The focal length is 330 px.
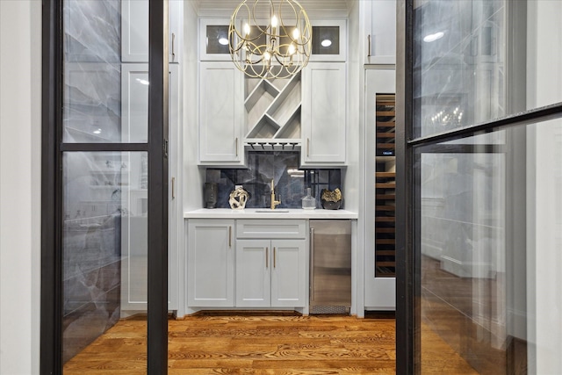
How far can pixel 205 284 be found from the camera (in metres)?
2.78

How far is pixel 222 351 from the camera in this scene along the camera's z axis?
2121mm

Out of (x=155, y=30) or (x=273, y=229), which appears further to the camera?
(x=273, y=229)

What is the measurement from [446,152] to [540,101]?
0.89ft

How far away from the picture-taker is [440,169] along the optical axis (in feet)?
2.89

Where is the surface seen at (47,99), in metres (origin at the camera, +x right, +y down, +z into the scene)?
(-0.70, -0.26, 0.99)

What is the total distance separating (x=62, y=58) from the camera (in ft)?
3.33

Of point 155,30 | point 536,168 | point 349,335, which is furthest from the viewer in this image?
point 349,335

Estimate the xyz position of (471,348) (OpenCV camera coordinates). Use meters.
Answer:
(0.46, 0.39, 0.80)

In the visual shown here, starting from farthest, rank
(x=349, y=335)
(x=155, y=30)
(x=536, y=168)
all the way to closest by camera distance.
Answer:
(x=349, y=335)
(x=155, y=30)
(x=536, y=168)

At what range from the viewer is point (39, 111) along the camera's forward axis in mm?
988

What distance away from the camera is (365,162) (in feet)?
8.97

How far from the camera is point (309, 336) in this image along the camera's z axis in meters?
2.35

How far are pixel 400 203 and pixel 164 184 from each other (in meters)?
0.71

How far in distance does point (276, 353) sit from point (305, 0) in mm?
2920

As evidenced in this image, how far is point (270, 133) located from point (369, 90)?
1065 millimetres

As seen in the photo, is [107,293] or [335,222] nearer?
[107,293]

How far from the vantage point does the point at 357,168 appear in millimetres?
2766

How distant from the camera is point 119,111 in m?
1.00

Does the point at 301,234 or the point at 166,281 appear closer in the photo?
the point at 166,281

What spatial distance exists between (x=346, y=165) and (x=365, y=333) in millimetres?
1426

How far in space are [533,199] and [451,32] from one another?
0.50 metres

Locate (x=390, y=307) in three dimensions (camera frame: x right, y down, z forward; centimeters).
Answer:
(90, 99, 270)
